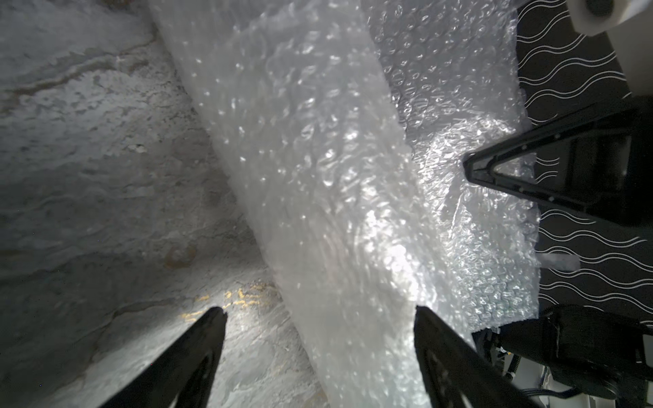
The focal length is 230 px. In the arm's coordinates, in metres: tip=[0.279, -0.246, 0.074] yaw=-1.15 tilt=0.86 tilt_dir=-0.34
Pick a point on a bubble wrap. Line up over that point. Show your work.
Bubble wrap: at (445, 43)
Where the gripper would land: (261, 289)
Gap right in the picture ≈ 0.099 m
Gap up in the picture ≈ 0.157 m
Picture right, in the arm's axes = (cos(yaw), sin(yaw)) = (cos(-1.15), sin(-1.15)) = (0.408, -0.913)
Picture up, in the arm's axes = (-sin(yaw), cos(yaw)) = (0.913, 0.408)
Move = gap right * picture right + gap up * picture up = 0.099 * (0.408, -0.913) + 0.157 * (0.913, 0.408) = (0.184, -0.026) m
New position = tip + move = (0.279, -0.246) + (0.184, -0.026) = (0.463, -0.272) m
Distance to move = sqrt(0.184^2 + (-0.026)^2) = 0.186 m
Lined up before the move (within 0.02 m)? 0.186 >= 0.02, so no
